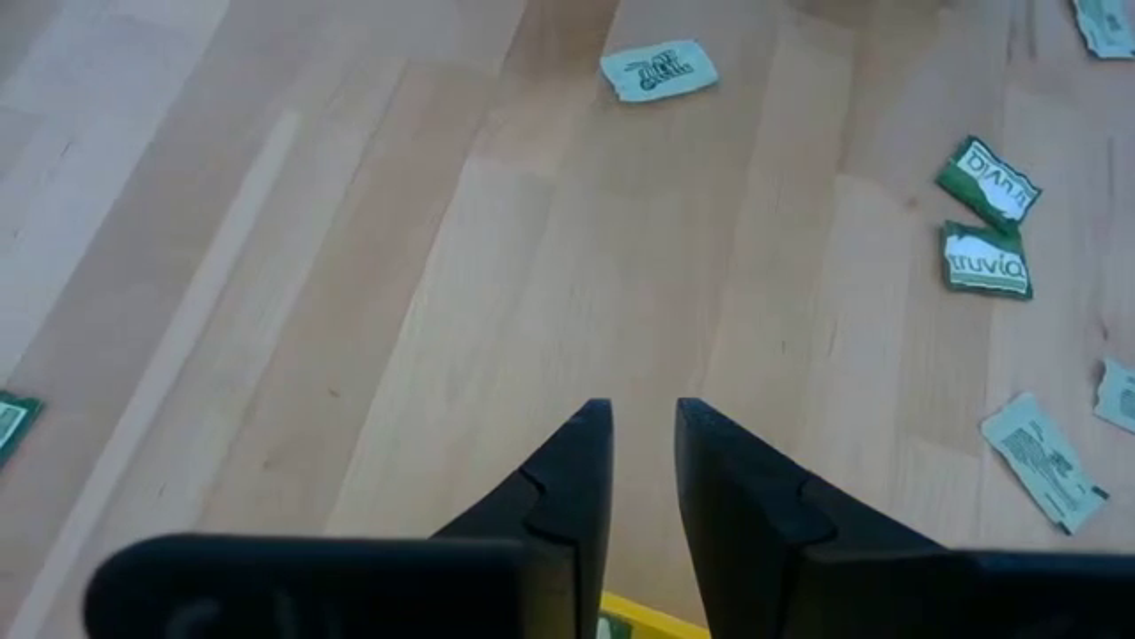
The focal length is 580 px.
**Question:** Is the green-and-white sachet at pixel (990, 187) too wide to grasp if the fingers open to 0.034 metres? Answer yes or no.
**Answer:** yes

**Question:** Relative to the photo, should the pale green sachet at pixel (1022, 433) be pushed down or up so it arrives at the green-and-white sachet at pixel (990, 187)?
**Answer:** up

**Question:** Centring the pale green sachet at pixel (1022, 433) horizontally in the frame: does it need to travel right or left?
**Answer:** left

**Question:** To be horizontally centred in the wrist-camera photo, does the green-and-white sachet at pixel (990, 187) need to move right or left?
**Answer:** left

